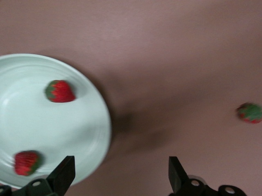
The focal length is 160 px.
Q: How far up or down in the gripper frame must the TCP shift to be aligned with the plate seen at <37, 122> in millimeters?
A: up 23
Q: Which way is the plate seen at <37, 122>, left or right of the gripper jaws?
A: left
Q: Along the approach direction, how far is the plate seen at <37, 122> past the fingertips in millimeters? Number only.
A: 69
